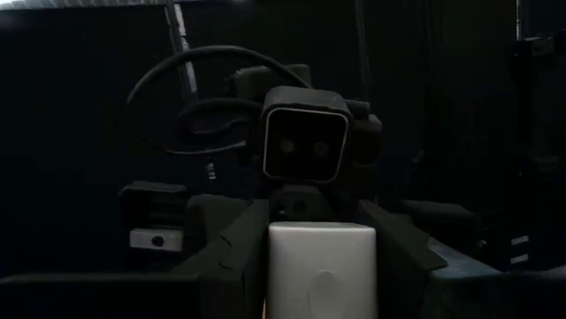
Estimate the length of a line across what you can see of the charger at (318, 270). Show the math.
Actual span ≈ 3.0 cm
Opposite edges: (269, 270), (376, 270)
Apparent span = 376 - 269 = 107 px
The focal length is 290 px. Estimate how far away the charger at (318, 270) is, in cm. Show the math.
Depth = focal length * actual span / apparent span = 290 * 3.0 / 107 = 8.1 cm
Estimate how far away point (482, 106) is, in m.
0.578
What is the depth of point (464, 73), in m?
0.562
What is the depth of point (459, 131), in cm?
58.1
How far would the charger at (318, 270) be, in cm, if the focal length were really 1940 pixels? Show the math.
Depth = focal length * actual span / apparent span = 1940 * 3.0 / 107 = 54.4 cm
